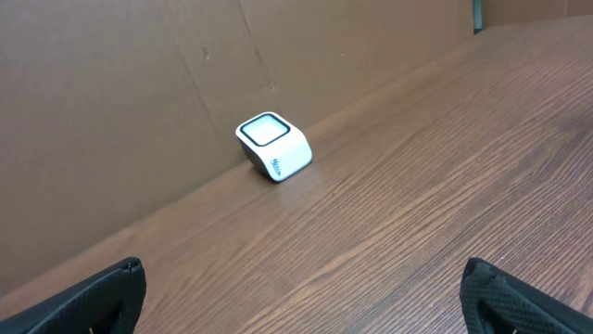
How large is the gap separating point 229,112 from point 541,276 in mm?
548

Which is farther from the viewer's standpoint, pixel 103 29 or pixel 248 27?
pixel 248 27

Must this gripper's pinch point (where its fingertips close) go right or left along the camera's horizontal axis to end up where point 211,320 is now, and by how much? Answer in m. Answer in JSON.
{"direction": "left", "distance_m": 0.090}

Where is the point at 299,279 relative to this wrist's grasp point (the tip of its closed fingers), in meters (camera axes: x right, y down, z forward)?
(0.003, 0.087, 0.231)

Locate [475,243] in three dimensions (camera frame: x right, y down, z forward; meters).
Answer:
(0.172, 0.073, 0.289)

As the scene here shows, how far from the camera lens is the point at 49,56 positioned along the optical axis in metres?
0.469

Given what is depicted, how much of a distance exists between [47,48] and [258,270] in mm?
474

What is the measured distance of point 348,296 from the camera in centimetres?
28.8

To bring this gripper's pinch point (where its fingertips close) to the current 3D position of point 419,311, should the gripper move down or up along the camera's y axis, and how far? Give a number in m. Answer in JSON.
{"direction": "down", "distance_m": 0.087}

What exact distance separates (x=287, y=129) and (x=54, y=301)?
0.484 meters

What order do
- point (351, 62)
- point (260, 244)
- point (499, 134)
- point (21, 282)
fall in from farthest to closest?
point (351, 62), point (21, 282), point (499, 134), point (260, 244)

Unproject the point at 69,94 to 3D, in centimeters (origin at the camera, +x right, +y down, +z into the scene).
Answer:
(-37.9, -12.3, 49.3)

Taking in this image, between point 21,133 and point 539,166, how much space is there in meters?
0.741

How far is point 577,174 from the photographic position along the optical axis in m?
0.318

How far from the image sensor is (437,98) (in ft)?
1.957

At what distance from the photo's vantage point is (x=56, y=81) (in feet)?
1.580

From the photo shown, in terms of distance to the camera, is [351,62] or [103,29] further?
[351,62]

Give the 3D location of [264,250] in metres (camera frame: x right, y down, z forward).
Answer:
(-0.042, 0.106, 0.385)

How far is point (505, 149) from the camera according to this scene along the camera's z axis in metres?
0.394

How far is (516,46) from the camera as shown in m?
0.698

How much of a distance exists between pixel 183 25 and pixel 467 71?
600mm

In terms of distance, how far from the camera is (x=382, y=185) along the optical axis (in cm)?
42.0

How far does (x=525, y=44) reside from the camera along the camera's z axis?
0.691 metres

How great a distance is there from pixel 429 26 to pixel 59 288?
984mm

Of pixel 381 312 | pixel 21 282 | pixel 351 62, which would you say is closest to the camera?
pixel 381 312

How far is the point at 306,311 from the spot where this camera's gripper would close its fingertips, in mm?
220
